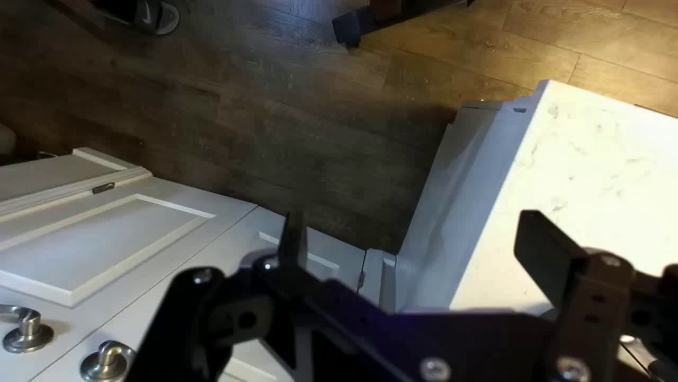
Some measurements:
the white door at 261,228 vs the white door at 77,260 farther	the white door at 261,228
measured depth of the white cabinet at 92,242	40.7 in
